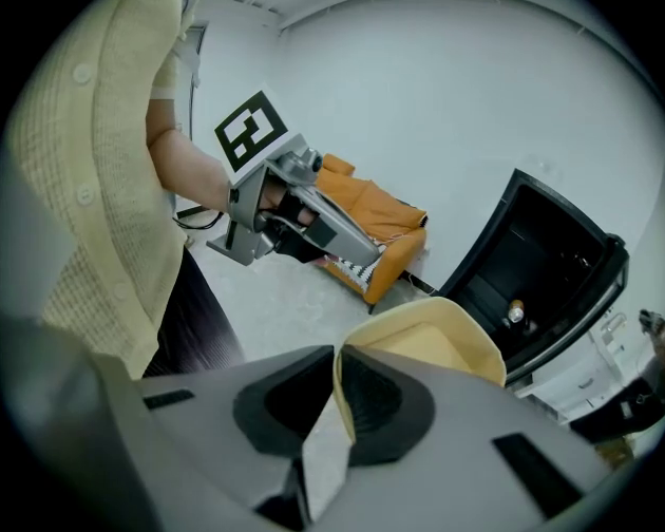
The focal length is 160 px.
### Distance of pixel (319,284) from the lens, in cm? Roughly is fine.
~124 centimeters

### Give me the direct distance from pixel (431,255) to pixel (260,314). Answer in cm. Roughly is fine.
~137 centimeters

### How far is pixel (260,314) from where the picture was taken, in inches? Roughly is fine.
~37 inches

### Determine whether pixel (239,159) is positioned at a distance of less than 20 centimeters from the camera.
yes

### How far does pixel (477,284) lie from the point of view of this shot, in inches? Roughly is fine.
~25 inches

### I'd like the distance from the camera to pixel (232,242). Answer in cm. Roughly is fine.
~14 centimeters

